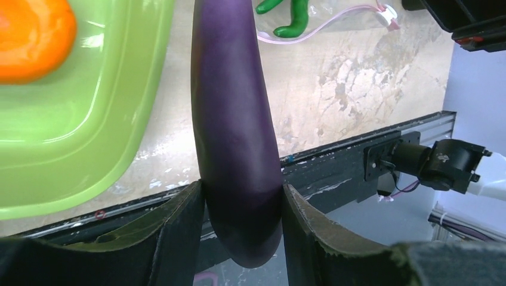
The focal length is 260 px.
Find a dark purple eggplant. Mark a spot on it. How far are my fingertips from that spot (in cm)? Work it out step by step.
Where the fingertips would meet: at (243, 186), depth ≈ 14.8 cm
Dark purple eggplant: at (233, 119), depth ≈ 12.5 cm
Ahead = object depth - fingertip depth = 12.5 - 14.8 = -2.3 cm
Right of the fingertips ≈ -0.4 cm
Down from the fingertips ≈ -3.6 cm
Total distance = √(ahead² + right² + down²) = √((-2.3)² + (-0.4)² + (-3.6)²) = 4.3 cm
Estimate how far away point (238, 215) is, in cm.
13.3
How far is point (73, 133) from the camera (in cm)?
22.6
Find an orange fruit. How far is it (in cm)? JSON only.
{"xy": [32, 36], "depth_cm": 15.8}
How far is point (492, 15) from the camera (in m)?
0.173
